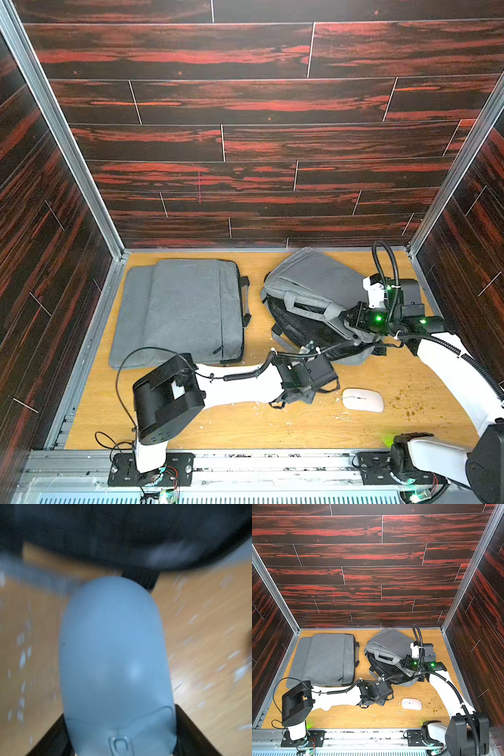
camera range to pixel 49,567	5.3 in
camera range to pixel 99,569	5.4 in
camera range to pixel 81,727	2.6 in
camera range to pixel 131,559	5.4 in
camera range to pixel 16,605	5.2 in
camera range to pixel 243,651	5.8 in
